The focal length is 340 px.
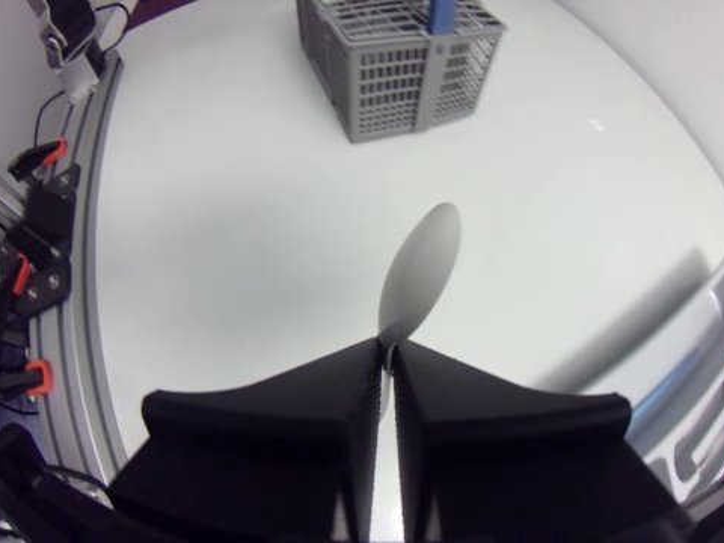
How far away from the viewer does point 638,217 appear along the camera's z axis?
0.955 ft

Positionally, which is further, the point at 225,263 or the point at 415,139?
the point at 415,139

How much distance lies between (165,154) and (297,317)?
0.244m

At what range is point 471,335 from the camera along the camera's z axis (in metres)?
0.253

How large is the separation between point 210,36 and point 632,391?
2.322 feet

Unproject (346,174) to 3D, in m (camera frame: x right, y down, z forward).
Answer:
(-0.015, -0.089, 0.306)

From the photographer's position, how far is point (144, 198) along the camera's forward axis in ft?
0.988

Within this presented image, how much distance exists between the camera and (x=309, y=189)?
300 millimetres

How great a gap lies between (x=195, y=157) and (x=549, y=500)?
0.378 metres

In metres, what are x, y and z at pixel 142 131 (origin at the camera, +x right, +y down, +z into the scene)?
(-0.277, -0.166, 0.336)

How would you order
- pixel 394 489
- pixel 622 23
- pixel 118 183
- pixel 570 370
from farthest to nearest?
pixel 622 23, pixel 118 183, pixel 570 370, pixel 394 489

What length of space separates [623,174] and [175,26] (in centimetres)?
74.9

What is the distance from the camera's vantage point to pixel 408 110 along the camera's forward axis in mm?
296

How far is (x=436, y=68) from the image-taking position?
0.816 ft

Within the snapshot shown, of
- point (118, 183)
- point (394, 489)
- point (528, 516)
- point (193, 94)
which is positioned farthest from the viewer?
point (193, 94)

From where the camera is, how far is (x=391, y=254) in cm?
27.8

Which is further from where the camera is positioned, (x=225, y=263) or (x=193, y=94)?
(x=193, y=94)

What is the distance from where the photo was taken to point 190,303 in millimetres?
263

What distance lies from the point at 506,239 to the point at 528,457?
26.8 centimetres

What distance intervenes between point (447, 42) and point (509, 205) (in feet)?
0.517

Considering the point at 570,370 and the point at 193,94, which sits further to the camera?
the point at 193,94

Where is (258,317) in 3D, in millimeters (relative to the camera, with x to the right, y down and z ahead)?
(-81, 36, 260)

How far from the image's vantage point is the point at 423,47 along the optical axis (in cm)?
22.4
